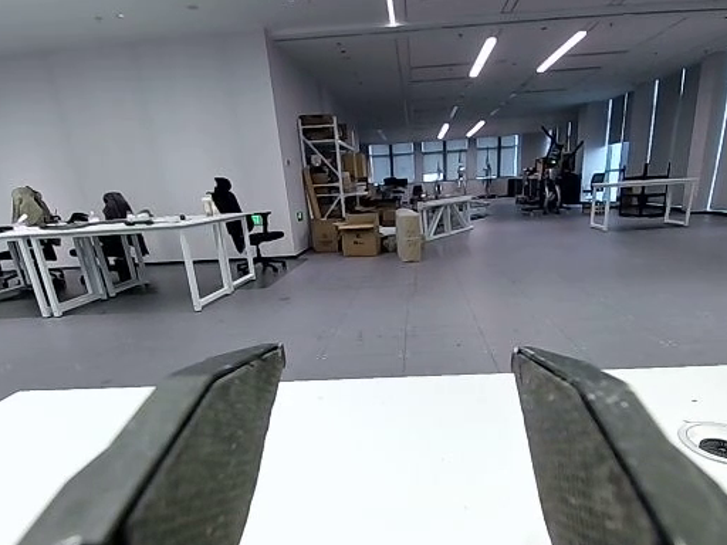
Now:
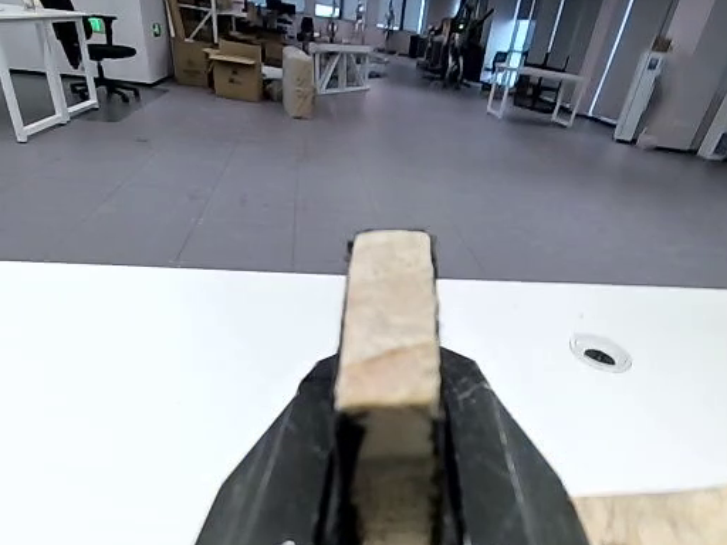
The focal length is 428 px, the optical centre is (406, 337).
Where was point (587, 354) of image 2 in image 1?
[704, 445]
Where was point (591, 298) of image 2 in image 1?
[706, 380]
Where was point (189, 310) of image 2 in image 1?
hidden
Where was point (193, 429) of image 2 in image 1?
hidden
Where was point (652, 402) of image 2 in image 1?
out of view
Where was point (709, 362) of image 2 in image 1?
out of view
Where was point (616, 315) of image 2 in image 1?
out of view
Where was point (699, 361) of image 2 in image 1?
out of view
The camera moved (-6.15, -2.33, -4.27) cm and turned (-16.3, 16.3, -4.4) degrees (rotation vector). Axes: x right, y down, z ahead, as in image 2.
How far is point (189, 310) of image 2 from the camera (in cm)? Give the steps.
Match in image 1: hidden, so can't triangulate
Depth ≈ 38.5 cm
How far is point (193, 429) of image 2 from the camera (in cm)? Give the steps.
Match in image 1: hidden, so can't triangulate
Depth ≈ 28.5 cm
